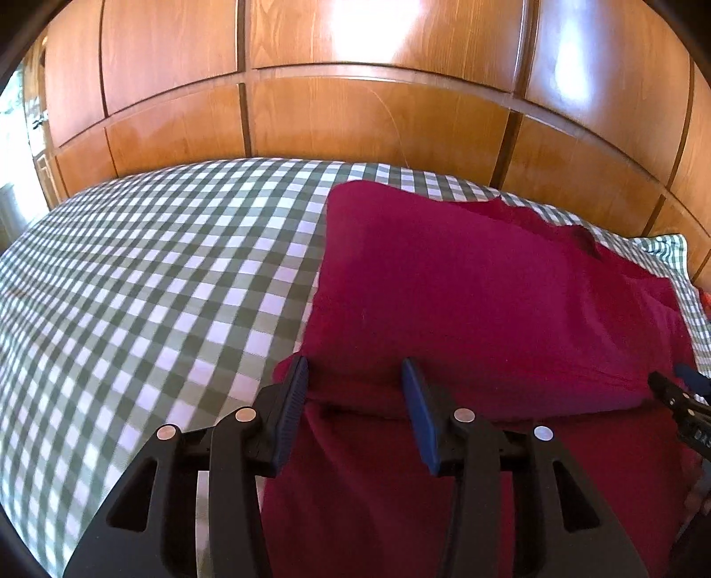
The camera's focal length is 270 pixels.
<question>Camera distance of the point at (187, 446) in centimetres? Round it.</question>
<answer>About 6 cm.</answer>
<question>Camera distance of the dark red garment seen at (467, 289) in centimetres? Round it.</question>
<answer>About 13 cm.</answer>
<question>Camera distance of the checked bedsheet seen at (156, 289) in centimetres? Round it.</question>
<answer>About 17 cm.</answer>
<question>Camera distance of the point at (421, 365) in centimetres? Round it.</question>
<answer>About 12 cm.</answer>
